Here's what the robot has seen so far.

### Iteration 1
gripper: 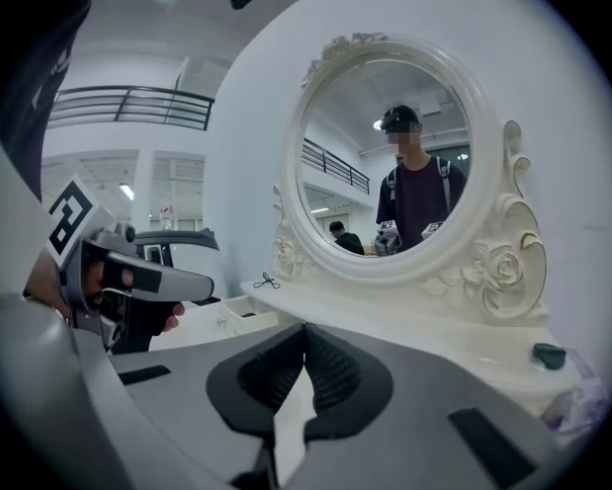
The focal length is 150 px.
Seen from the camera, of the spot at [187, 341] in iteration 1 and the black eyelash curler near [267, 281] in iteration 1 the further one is the black eyelash curler near [267, 281] in iteration 1.
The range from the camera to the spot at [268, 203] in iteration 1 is 24.2 inches.

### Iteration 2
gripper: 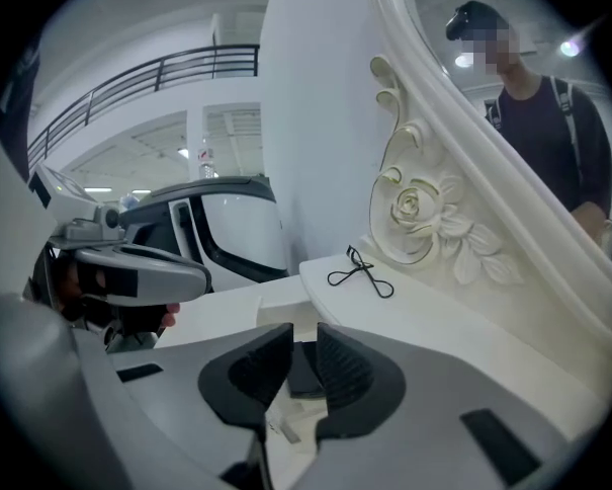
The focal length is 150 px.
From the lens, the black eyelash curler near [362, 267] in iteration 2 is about 8.2 inches away.
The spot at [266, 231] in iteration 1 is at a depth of 25.5 inches.
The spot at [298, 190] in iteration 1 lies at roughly 18.4 inches from the camera.
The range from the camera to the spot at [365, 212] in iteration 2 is 12.3 inches.
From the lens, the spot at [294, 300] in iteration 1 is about 14.1 inches away.
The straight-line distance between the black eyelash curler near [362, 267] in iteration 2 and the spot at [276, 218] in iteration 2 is 18.2 inches.
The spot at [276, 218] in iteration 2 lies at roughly 23.6 inches from the camera.
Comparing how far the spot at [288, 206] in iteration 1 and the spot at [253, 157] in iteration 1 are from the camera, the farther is the spot at [253, 157] in iteration 1.
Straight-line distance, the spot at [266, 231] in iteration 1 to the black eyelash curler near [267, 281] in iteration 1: 9.7 inches.
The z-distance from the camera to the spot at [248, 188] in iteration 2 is 19.8 inches.
